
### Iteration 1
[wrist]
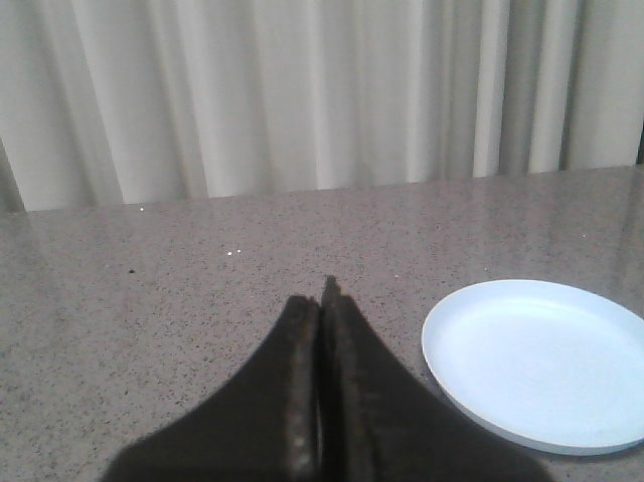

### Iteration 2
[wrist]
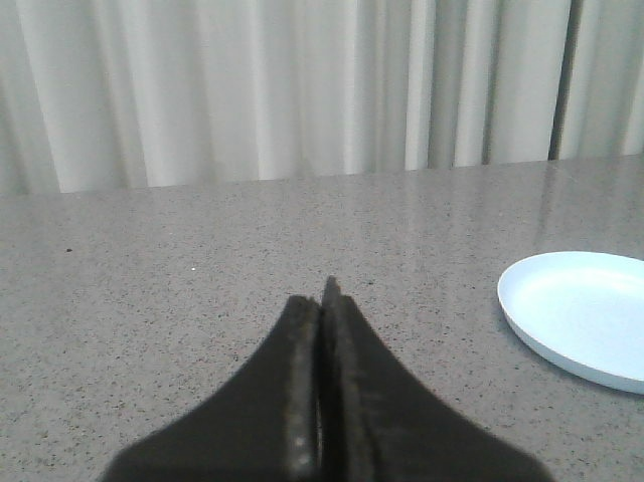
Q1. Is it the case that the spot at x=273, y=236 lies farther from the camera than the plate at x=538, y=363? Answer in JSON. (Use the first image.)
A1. {"value": true}

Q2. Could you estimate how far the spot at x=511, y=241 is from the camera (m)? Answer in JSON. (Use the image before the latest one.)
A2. {"value_m": 0.575}

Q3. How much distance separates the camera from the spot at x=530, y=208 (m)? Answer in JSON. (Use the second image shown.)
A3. {"value_m": 0.646}

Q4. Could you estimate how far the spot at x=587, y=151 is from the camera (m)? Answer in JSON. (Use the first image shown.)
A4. {"value_m": 0.770}

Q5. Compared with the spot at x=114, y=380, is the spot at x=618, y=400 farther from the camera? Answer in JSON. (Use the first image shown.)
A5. {"value": false}

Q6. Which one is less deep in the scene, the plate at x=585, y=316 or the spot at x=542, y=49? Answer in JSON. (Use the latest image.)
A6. {"value": "plate at x=585, y=316"}

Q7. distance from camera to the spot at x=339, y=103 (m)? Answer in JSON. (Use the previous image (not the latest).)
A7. {"value_m": 0.724}

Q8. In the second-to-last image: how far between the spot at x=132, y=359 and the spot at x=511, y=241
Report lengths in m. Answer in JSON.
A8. {"value_m": 0.423}

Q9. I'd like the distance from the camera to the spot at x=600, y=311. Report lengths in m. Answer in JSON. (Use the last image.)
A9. {"value_m": 0.427}

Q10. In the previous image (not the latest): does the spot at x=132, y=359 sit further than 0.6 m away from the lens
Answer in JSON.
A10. {"value": false}

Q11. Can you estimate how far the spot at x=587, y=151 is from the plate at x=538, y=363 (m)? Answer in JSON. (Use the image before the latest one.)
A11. {"value_m": 0.492}

